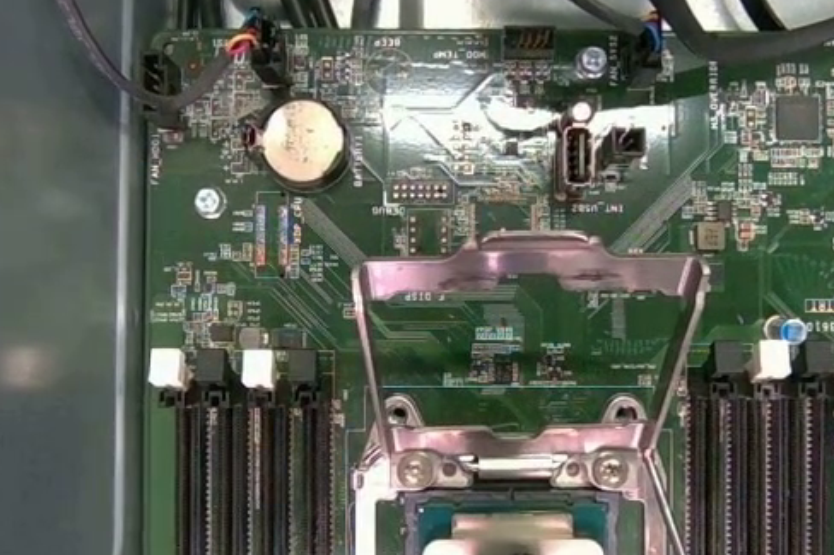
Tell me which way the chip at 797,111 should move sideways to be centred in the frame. left
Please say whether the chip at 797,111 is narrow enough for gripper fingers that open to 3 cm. yes
